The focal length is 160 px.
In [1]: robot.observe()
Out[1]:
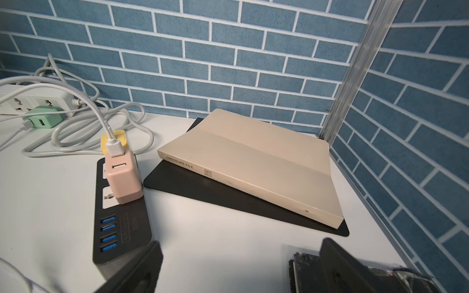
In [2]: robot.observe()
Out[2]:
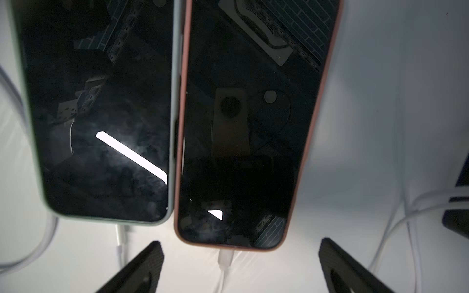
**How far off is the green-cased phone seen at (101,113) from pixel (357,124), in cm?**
15.1 cm

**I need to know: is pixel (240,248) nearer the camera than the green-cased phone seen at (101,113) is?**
nope

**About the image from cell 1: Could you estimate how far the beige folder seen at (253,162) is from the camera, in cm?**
30.2 cm

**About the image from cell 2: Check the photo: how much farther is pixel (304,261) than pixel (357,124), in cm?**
2.2 cm

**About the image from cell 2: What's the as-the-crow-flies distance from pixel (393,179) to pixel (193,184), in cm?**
13.9 cm

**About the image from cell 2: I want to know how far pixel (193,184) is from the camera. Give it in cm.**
10.2 cm

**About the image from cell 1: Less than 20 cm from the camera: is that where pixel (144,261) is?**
yep

